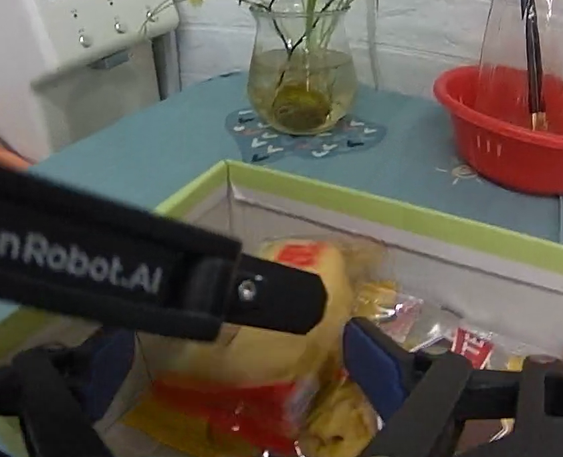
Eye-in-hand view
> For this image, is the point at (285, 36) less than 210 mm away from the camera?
No.
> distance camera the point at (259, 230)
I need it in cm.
~25.0 cm.
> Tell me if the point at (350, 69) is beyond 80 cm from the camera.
No.
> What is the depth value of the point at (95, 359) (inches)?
~3.8 in.
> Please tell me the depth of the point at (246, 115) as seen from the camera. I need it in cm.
~52.5 cm.
